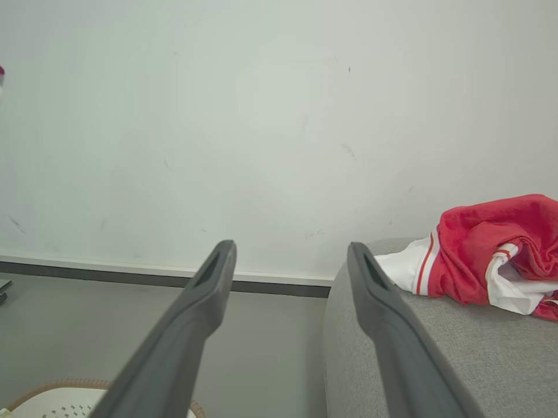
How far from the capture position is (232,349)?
653 millimetres

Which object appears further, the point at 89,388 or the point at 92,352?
the point at 92,352

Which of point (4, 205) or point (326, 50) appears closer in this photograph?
point (326, 50)

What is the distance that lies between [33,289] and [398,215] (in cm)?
105.0

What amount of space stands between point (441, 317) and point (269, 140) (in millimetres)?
499

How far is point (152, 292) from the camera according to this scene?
0.830 meters

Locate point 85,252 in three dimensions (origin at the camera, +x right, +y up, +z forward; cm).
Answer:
(-56.2, -12.6, 83.3)

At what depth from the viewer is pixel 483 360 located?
0.232m

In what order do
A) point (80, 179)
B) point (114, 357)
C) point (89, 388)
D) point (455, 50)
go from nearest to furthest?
point (89, 388), point (455, 50), point (114, 357), point (80, 179)

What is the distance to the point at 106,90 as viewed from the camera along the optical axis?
25.62 inches

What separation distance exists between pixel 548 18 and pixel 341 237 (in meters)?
0.607

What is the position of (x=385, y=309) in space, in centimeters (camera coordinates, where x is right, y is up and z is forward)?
(2.9, -2.8, 7.4)

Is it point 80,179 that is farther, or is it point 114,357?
point 80,179

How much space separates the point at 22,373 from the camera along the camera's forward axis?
58.2cm

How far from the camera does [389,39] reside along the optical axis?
555 mm

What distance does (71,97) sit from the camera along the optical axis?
0.664 meters

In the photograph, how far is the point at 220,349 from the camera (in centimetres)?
65.3

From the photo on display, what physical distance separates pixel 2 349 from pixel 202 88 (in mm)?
757

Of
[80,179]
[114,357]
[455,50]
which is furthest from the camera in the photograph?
[80,179]

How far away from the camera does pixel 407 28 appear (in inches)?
21.45

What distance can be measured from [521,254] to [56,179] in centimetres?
95.7

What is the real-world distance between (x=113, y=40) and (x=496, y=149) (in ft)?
2.784

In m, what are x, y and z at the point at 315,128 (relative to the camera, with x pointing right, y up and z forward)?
(0.079, 0.178, 0.635)
